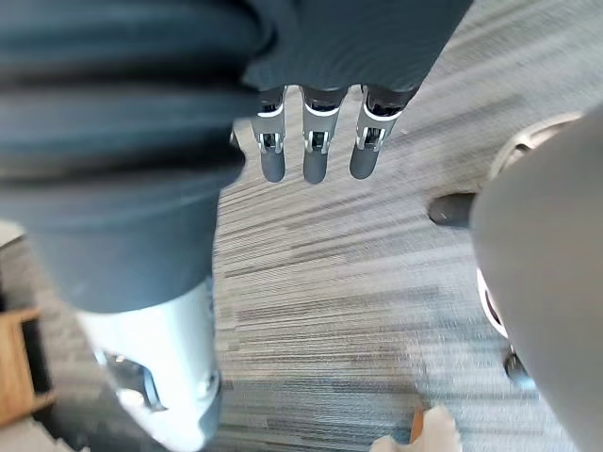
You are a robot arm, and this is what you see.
The estimated depth of pixel (464, 190) from the camera is fifty-three centimetres.
Of pixel (204, 301) and pixel (64, 383), the one nearer the lens is pixel (204, 301).
The Euclidean distance from pixel (394, 25) to pixel (207, 262) measures seven centimetres.
Looking through the camera, pixel (394, 25) is about seven centimetres away.
Going straight from pixel (122, 288) to pixel (204, 301) covers two centimetres.
As the crow flies, pixel (464, 190) to pixel (184, 314) is fifty-eight centimetres.
Measured from the camera, pixel (207, 262) is seven centimetres away.
